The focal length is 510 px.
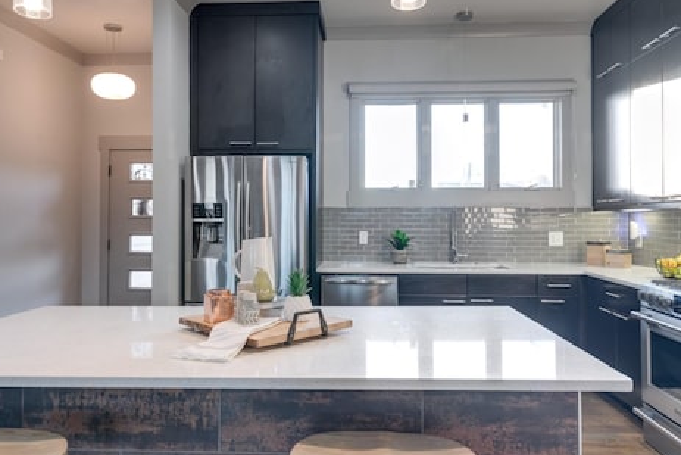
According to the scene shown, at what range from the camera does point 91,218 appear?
5.19 meters

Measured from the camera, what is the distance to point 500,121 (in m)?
4.21

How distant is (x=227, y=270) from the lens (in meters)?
3.51

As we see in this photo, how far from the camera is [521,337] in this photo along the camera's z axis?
1.65 meters

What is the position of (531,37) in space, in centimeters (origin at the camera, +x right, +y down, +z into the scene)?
(157, -156, 408)

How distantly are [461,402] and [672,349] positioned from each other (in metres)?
1.79

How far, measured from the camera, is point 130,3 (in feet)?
12.6

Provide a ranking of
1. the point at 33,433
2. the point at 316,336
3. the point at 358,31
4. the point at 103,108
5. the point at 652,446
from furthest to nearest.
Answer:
the point at 103,108
the point at 358,31
the point at 652,446
the point at 316,336
the point at 33,433

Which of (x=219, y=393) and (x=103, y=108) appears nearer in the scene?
(x=219, y=393)

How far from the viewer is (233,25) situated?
3.77 meters

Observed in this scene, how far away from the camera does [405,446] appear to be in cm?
125

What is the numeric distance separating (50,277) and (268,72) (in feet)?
9.17

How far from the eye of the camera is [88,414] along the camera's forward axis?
1.47 meters

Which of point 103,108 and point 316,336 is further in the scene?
point 103,108

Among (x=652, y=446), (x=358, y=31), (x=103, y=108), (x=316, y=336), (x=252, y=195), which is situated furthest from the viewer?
(x=103, y=108)

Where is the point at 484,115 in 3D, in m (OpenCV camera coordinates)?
(1.21, -0.94, 4.21)

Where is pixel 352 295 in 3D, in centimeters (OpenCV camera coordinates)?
(9, 48, 362)

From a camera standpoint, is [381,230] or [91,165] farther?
[91,165]

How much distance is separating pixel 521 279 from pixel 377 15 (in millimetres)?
2296

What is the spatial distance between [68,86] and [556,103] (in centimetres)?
449

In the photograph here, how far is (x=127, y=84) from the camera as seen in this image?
3.88 metres

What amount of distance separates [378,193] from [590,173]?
1.75 meters

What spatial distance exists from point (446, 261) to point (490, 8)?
6.63ft
